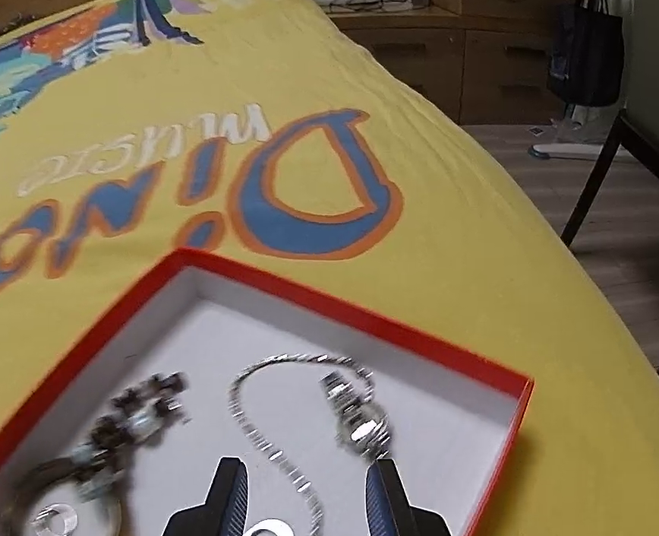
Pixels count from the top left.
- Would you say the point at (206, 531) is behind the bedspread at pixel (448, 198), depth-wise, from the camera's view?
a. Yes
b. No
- b.
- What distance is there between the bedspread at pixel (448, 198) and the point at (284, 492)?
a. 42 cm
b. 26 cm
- b.
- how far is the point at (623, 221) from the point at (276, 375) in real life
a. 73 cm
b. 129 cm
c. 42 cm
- b.
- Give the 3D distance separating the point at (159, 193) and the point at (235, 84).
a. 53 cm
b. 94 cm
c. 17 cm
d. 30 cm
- d.
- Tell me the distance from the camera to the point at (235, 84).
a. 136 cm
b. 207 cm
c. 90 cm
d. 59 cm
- d.
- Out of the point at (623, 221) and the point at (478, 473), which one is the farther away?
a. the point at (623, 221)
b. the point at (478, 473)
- a.
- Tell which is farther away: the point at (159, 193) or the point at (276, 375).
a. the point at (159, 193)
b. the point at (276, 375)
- a.
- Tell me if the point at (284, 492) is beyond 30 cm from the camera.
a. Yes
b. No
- b.
